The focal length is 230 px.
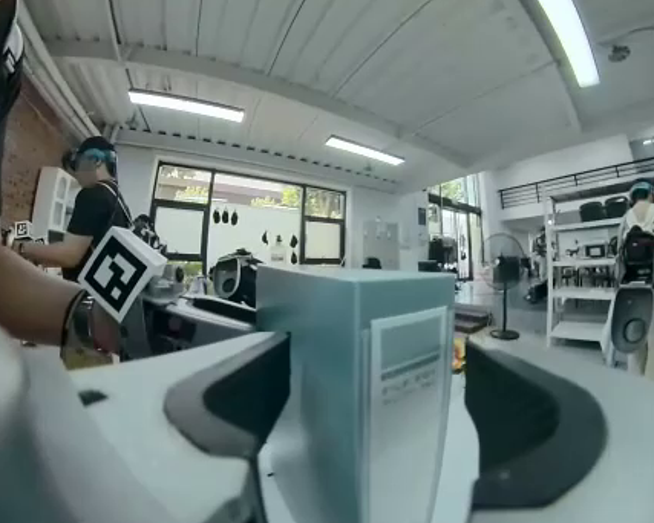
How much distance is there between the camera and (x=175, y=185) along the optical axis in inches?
136.89

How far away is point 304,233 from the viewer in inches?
175.99

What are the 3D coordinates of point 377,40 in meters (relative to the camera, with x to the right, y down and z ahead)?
(0.327, -1.771, 1.333)

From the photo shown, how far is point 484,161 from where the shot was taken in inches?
117.00

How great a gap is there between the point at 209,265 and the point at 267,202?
1468 millimetres

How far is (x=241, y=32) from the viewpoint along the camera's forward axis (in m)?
1.338

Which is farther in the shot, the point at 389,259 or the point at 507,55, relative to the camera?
the point at 389,259

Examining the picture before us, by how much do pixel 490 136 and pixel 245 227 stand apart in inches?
165.02

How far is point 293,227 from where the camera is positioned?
437.5cm

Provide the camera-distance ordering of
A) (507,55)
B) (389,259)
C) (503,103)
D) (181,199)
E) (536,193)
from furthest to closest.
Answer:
(536,193), (389,259), (181,199), (503,103), (507,55)

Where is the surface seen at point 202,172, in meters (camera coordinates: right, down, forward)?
(-2.151, -1.440, 3.634)

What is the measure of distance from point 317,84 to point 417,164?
2.529 metres

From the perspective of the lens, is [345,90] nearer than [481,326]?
Yes

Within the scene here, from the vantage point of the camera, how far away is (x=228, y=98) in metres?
2.235

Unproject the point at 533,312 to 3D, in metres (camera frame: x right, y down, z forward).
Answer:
(3.133, 0.927, 2.727)

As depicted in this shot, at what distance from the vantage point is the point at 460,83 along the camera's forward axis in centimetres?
161.9

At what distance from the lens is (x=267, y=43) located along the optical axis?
1.461 meters

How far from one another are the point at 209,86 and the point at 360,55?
5.413 feet

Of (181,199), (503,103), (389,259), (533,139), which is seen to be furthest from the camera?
(389,259)

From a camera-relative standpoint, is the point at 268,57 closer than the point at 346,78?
Yes

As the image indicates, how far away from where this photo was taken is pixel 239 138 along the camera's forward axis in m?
3.201

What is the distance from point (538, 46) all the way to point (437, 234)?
4.490 m

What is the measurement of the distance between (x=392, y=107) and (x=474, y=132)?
4.213ft
